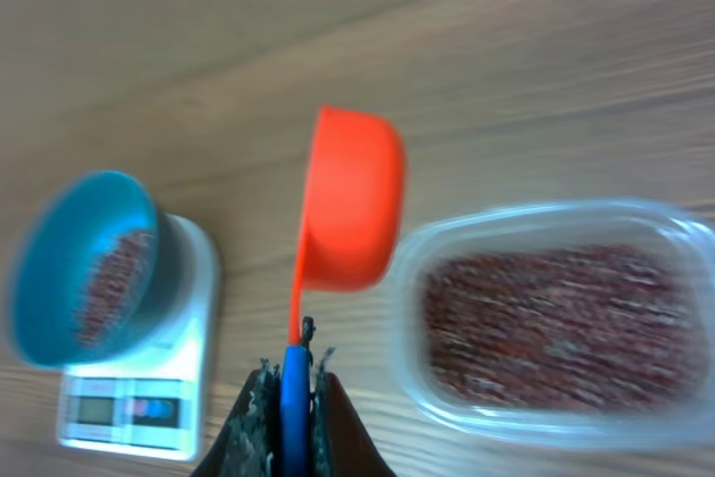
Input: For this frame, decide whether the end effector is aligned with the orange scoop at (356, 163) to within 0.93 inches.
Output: No.
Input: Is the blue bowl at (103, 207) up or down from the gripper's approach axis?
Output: Down.
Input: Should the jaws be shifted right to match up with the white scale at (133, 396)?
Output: No.
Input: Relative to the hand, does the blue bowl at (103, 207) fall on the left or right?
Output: Left.
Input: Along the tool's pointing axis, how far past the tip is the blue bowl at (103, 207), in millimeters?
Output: Around 316 millimeters.
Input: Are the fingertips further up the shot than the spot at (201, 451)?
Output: Yes.
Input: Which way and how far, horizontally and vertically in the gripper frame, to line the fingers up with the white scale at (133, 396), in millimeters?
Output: Left 158 millimeters, down 218 millimeters.
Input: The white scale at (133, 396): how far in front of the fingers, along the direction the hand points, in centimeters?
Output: Around 22 centimeters.
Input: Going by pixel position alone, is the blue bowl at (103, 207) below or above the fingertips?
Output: Above.
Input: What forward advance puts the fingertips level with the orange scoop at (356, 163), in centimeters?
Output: Around 5 centimeters.
